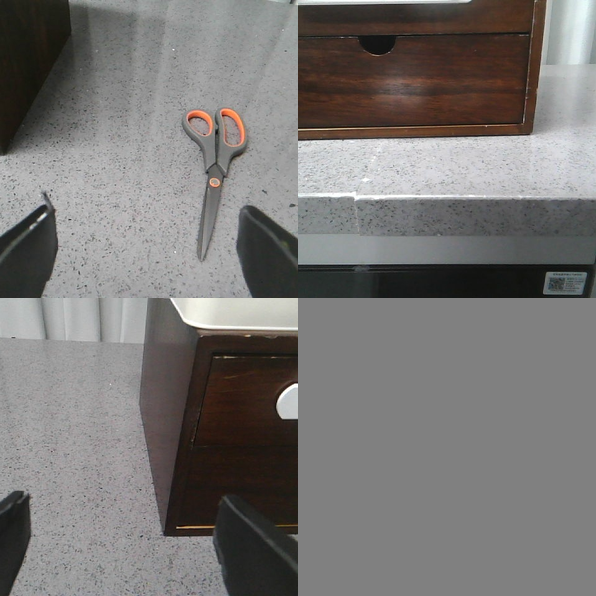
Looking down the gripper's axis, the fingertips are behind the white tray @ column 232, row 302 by 12.5 centimeters.
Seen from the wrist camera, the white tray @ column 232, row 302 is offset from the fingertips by 7.0 centimeters to the right.
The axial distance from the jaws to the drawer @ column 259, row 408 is 13.8 centimeters.
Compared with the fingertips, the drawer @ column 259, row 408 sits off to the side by 10.3 centimeters to the right.
